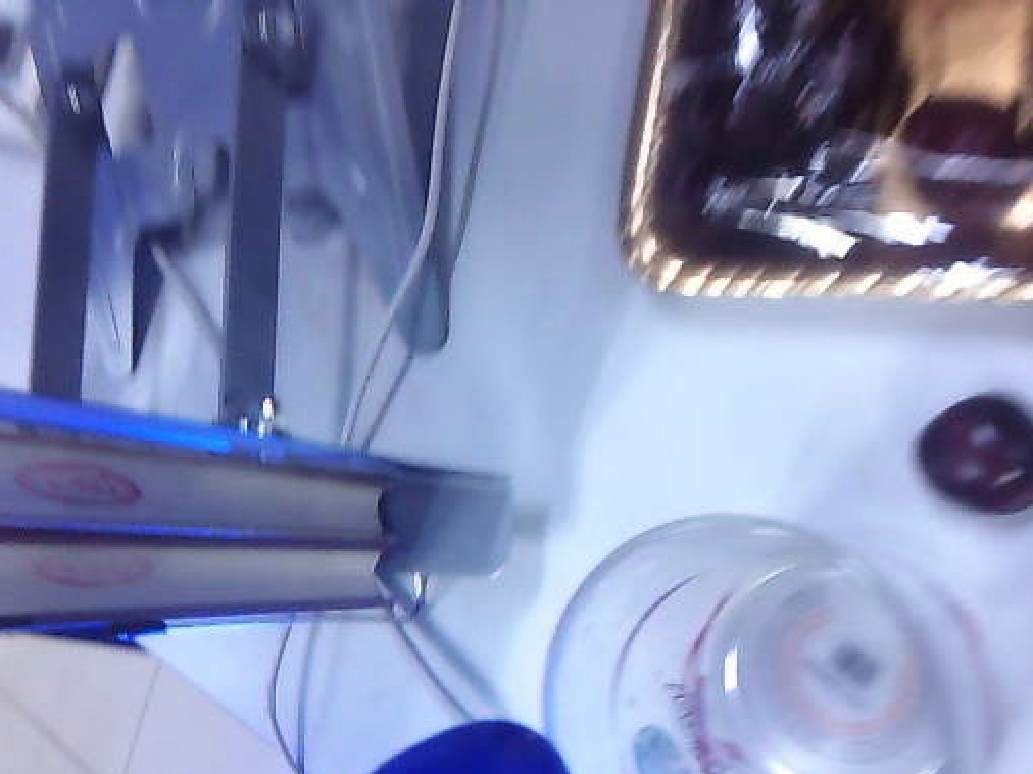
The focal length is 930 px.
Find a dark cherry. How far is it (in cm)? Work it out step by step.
Position in the image: (982, 458)
Opposite edges: (957, 403), (1011, 511)
Size in the image = sqrt((1011 - 957)^2 + (511 - 403)^2) = 121 px
Actual size: about 2.9 cm
Distance = focal length * actual size / size in the image = 930 * 2.9 / 121 = 22.3 cm
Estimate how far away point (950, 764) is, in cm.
23.5
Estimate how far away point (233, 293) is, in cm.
30.7
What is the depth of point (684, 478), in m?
0.279
